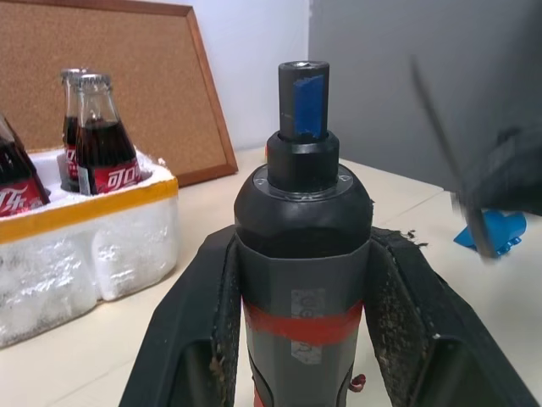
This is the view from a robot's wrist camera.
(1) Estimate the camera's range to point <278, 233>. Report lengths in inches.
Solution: Depth: 2.9 in.
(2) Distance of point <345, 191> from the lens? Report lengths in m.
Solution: Its depth is about 0.076 m.
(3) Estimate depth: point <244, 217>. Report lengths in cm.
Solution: The camera is 7.9 cm from point <244, 217>.
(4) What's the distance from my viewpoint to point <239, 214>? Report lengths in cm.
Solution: Point <239, 214> sits about 8.1 cm away.
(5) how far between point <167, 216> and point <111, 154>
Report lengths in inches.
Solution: Close to 2.7 in.
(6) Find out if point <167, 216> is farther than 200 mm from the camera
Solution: yes
